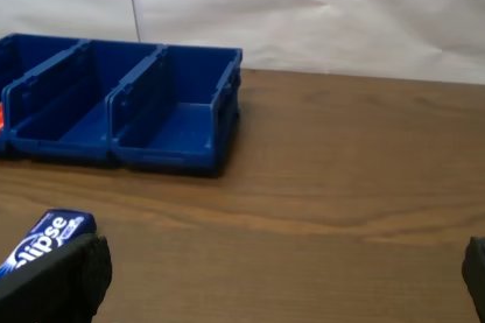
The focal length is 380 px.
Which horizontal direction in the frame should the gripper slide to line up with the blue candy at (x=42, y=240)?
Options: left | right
left
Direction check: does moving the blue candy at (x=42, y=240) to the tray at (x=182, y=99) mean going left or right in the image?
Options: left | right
right
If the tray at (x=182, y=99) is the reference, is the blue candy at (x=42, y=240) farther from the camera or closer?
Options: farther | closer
closer
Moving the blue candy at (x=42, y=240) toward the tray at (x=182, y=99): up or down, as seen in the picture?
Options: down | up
up
